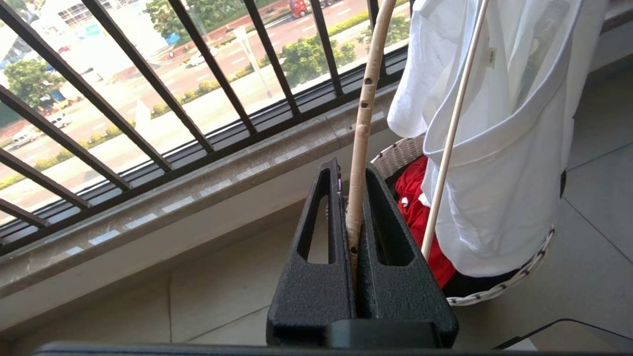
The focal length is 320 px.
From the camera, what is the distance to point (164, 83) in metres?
0.842

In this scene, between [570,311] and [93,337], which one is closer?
[570,311]

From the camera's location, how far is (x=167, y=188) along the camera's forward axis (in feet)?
3.263

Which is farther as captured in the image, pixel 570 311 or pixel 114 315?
pixel 114 315

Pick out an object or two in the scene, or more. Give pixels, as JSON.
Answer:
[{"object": "hanger", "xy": [363, 103]}]

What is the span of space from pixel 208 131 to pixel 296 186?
318 mm

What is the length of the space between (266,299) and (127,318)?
1.717 feet

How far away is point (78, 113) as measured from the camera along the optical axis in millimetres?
841

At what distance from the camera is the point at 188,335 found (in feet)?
3.348

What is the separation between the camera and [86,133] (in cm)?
88.8

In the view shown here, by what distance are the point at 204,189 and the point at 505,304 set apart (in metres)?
0.900

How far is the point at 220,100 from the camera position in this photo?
917 mm

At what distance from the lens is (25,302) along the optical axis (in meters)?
1.075

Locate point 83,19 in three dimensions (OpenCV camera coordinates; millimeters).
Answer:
(-505, -353, 693)

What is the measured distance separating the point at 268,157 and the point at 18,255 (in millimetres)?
868

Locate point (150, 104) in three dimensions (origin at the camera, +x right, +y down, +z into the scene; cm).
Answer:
(-45.4, -21.2, 87.7)

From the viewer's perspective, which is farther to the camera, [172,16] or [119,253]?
[119,253]

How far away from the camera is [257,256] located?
111.9 cm
